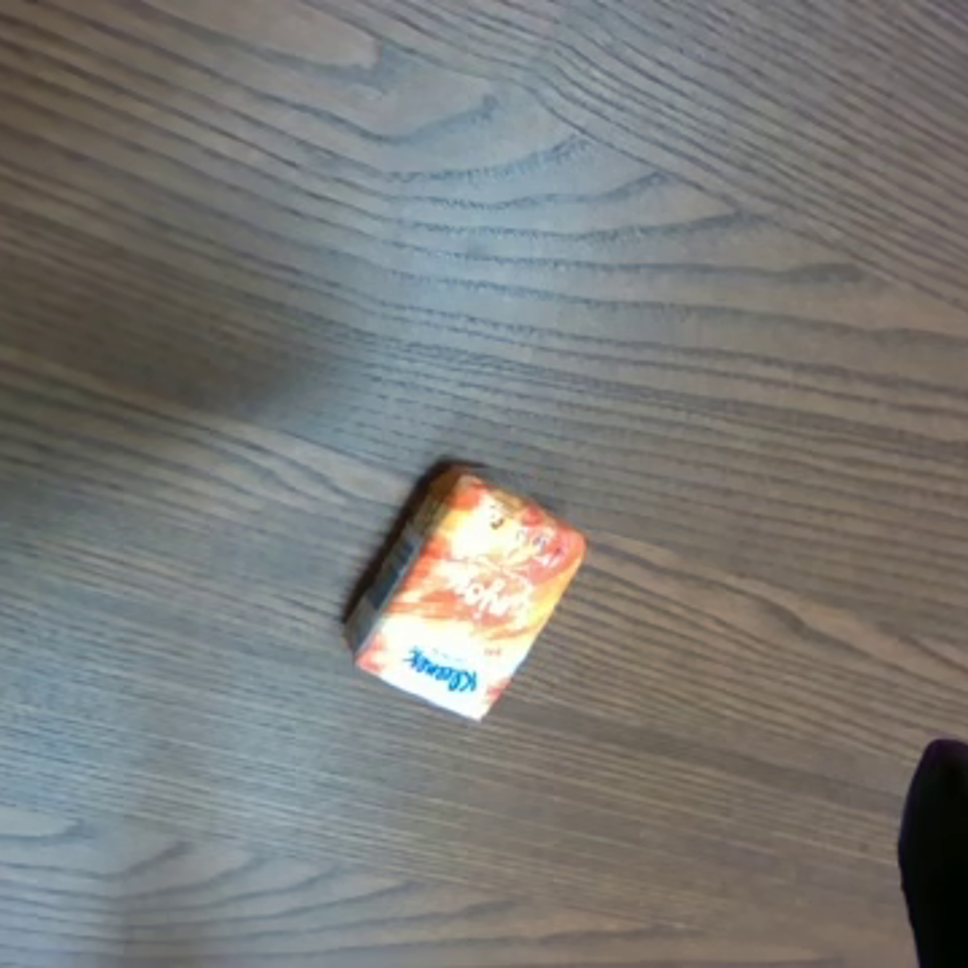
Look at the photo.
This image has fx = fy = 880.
Grasp planning: width of the orange packet @ column 450, row 614 (cm)? Just the number.
Answer: 5.7
